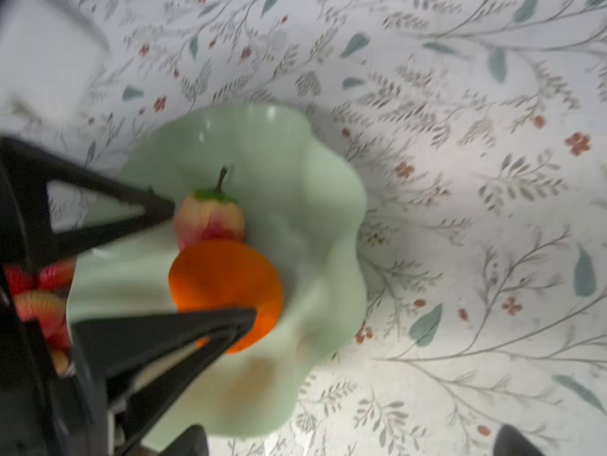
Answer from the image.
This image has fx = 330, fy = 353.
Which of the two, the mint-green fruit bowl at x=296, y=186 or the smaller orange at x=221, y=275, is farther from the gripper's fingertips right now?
mint-green fruit bowl

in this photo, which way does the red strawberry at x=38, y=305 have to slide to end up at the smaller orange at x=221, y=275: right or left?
right

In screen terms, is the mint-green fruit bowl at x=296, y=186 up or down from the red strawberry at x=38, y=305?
up

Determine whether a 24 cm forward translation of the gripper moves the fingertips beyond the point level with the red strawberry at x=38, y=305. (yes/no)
Yes

